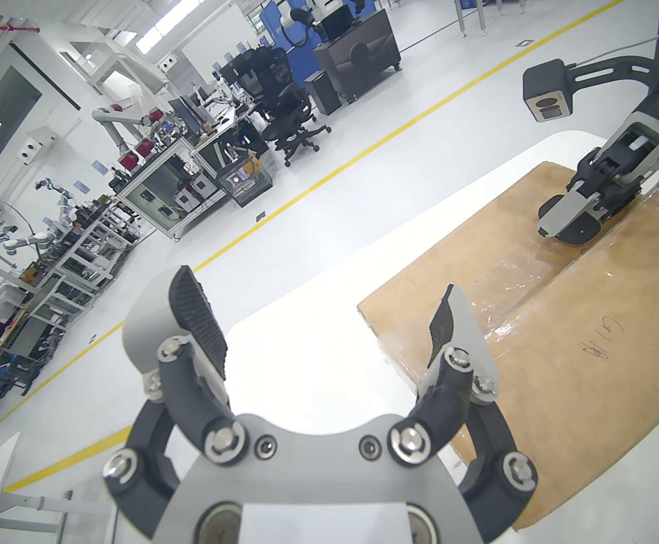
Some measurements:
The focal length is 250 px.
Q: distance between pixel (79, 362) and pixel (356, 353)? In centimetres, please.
Approximately 375.3 cm.

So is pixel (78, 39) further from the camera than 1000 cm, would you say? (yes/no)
No.

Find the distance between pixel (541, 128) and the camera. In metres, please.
Approximately 1.338 m.

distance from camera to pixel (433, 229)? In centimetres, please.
Approximately 53.3 cm.

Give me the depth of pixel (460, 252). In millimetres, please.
Approximately 289 mm.

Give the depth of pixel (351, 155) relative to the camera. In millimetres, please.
Approximately 2280 mm.

